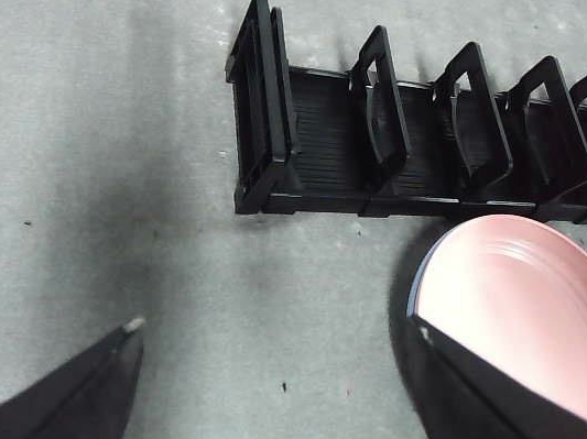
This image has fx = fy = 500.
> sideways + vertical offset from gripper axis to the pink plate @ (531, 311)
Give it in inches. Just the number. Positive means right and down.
[7.4, 5.0]
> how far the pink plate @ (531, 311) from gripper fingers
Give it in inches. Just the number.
12.4
